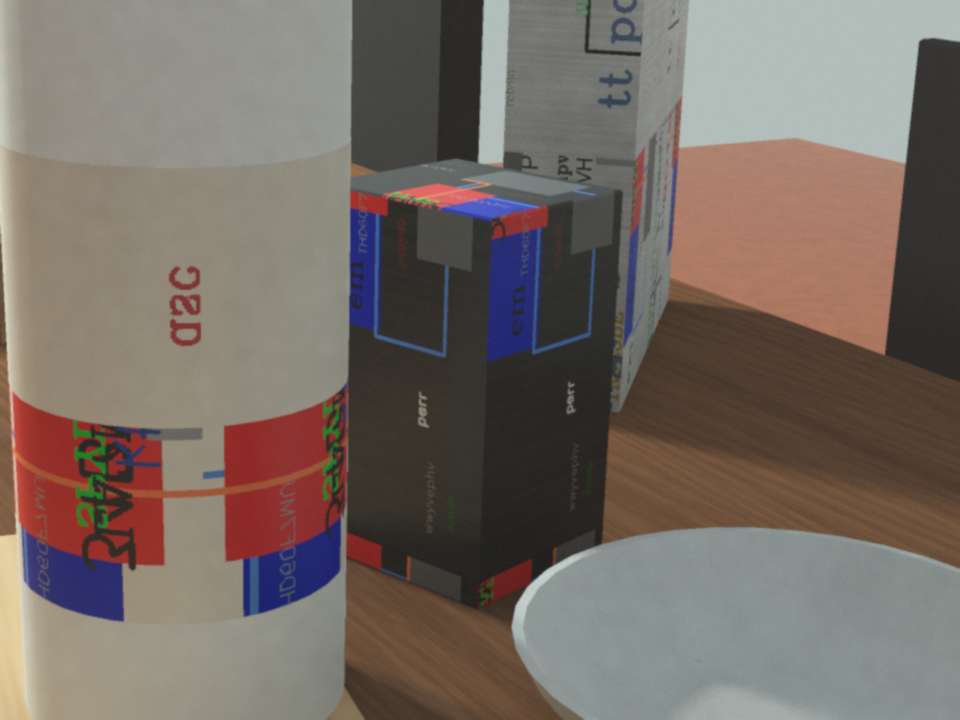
the box @ (478, 373) observed depth: 0.507 metres.
camera range to the spot at (275, 164): 0.396 metres.
true distance the box @ (478, 373) to the spot at (209, 270): 0.131 metres.
